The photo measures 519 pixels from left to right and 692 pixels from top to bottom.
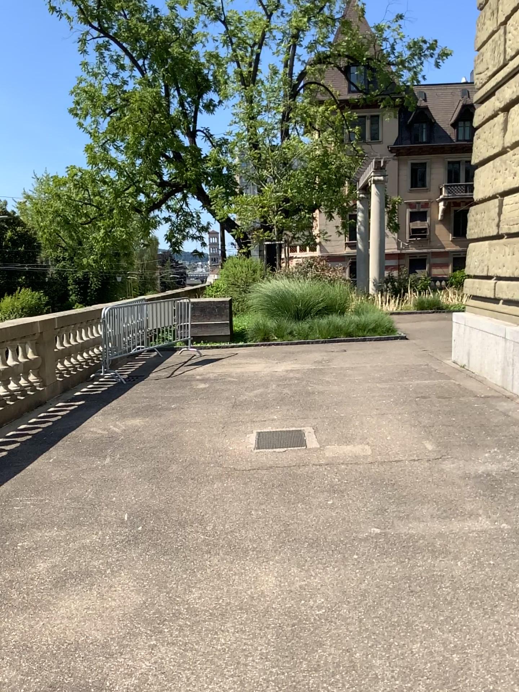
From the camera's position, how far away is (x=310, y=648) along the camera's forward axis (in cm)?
227

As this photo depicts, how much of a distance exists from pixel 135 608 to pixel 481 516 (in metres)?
2.00

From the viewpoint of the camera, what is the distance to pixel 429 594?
2.61 m

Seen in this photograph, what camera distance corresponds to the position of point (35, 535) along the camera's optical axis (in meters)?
3.42

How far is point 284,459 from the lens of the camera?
464cm

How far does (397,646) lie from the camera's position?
226cm

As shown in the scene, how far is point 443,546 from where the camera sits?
3.04 meters

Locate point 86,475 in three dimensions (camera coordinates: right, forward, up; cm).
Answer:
(-134, 447, -107)

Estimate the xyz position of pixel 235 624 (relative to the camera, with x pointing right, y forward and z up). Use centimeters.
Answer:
(-10, 248, -124)

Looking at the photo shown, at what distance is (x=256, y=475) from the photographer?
169 inches

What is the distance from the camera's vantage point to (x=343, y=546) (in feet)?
10.2

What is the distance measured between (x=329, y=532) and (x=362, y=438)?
5.76 feet

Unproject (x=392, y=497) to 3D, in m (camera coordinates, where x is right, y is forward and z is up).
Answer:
(0.87, 3.71, -1.03)

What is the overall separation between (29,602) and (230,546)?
1.05 meters

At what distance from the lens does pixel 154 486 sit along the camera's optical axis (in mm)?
4230
